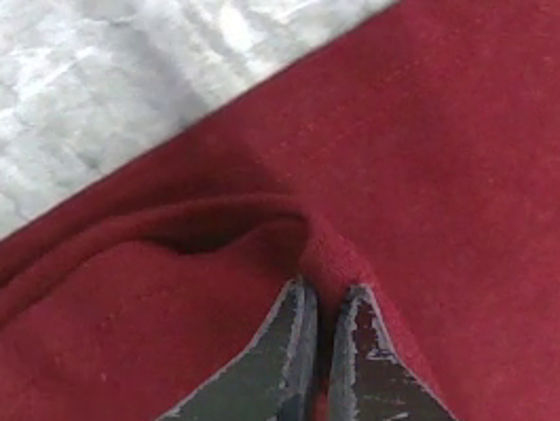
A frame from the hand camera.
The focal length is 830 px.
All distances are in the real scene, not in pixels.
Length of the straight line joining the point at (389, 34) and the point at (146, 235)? 68 millimetres
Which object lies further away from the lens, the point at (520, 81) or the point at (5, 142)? the point at (520, 81)
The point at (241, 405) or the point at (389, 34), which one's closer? the point at (241, 405)
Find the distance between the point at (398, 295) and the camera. 207 millimetres
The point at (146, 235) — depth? 176 millimetres
